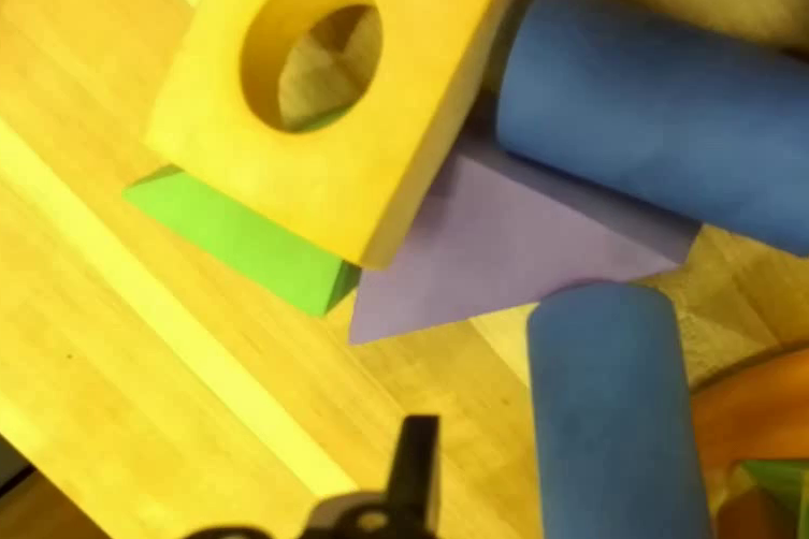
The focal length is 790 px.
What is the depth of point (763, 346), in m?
0.22
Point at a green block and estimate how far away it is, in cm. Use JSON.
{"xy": [297, 270], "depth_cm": 22.4}
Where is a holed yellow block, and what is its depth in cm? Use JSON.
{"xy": [334, 180], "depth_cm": 17.4}
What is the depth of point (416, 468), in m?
0.14
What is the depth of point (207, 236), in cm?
22.9
